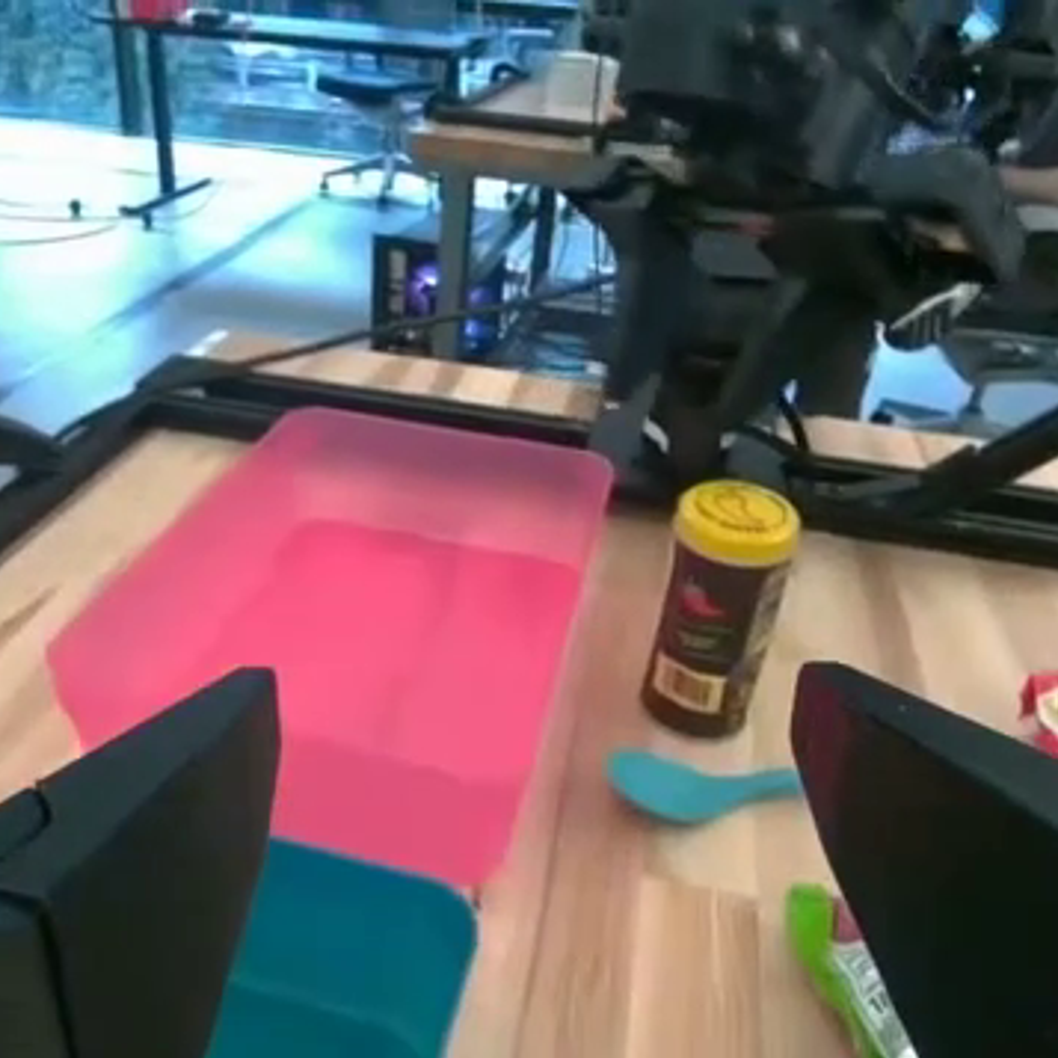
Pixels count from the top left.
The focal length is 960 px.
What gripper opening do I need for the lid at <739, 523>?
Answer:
~5.0 cm
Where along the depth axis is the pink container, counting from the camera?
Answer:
~53.6 cm
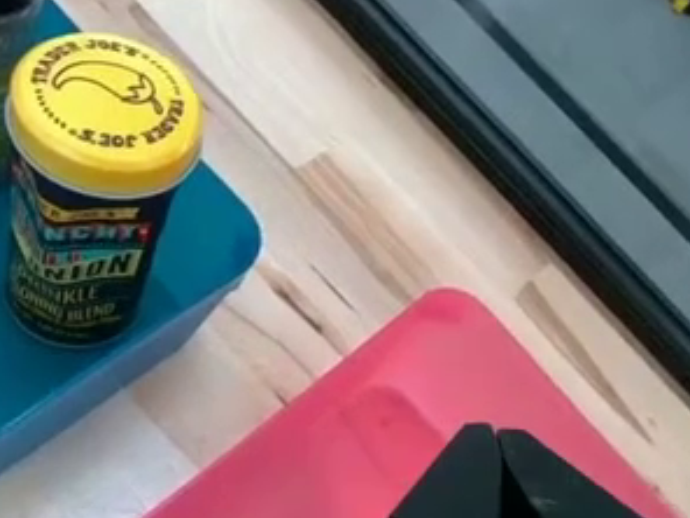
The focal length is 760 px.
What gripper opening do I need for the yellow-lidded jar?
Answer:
~4.5 cm
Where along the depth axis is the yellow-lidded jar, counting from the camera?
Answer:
~19.9 cm
